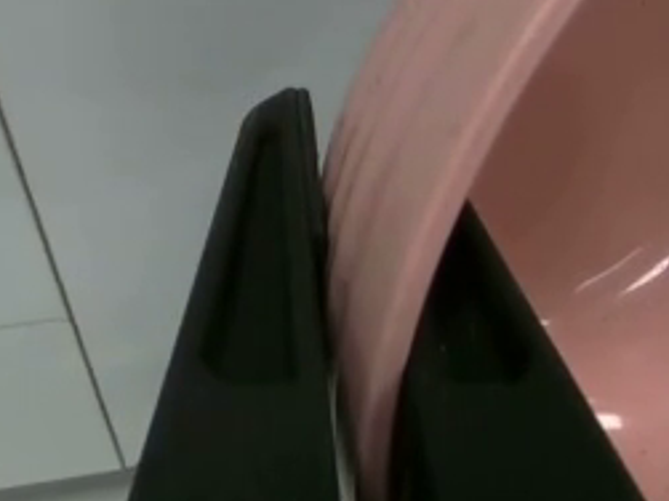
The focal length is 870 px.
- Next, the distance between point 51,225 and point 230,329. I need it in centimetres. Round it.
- about 25 cm
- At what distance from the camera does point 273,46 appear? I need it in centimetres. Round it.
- about 26 cm
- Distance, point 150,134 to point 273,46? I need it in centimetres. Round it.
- about 5 cm
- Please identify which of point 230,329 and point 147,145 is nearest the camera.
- point 230,329
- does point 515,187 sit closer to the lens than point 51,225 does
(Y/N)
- Y
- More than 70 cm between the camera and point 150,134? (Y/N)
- N
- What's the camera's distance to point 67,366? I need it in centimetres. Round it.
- about 42 cm
